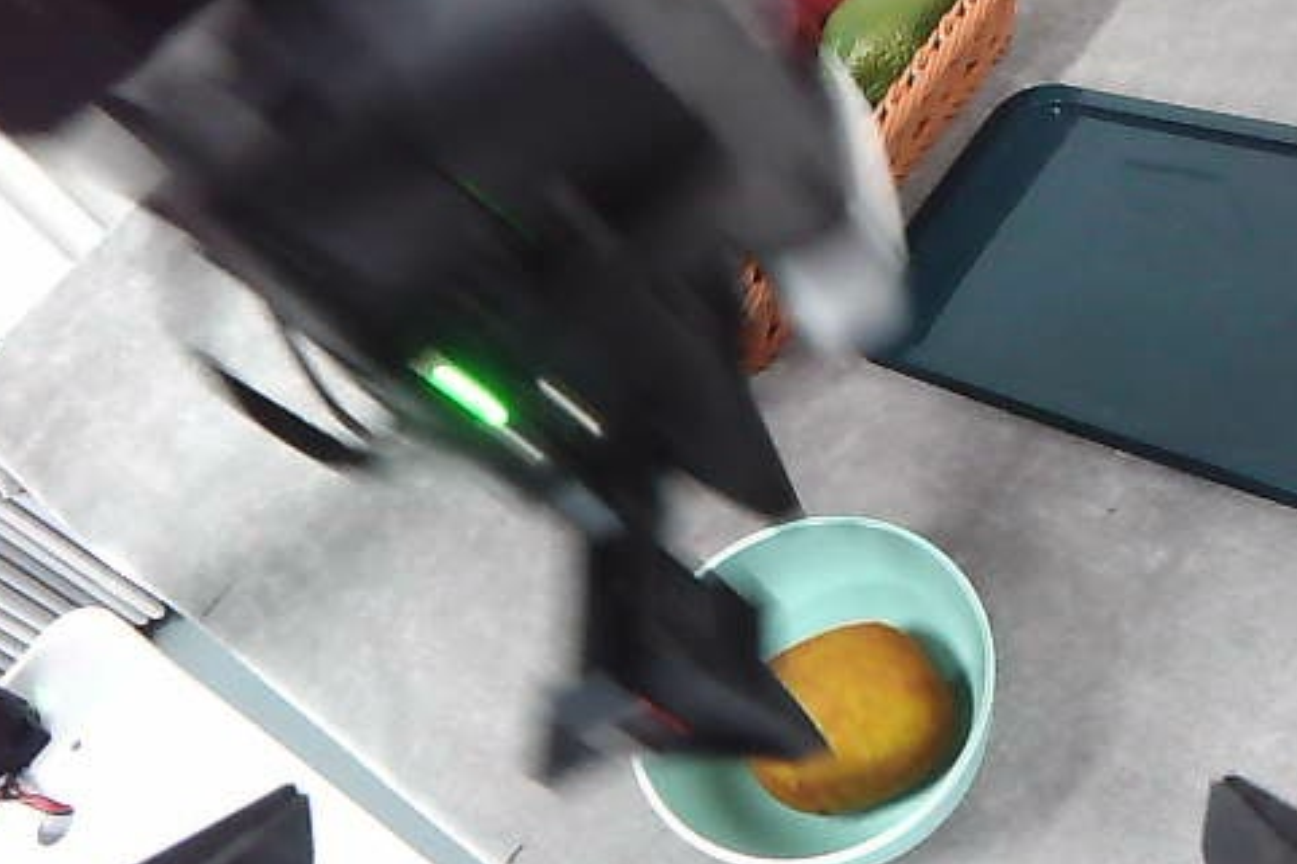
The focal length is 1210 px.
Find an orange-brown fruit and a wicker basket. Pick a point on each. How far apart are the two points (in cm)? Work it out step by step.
Orange-brown fruit: at (870, 706), depth ≈ 37.6 cm
Wicker basket: at (953, 47), depth ≈ 50.7 cm
Offset across the image ≈ 26.0 cm
Depth offset = 50.7 - 37.6 = 13.1 cm
Straight-line distance = √(offset across the image² + depth offset²) = √(26.0² + 13.1²) = 29.1 cm
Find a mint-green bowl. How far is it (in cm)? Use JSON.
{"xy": [943, 612], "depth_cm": 40.0}
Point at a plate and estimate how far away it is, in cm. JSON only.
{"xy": [1252, 302], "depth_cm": 45.6}
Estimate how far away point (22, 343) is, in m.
0.750
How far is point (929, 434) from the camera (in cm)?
47.9
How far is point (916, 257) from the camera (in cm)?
52.5
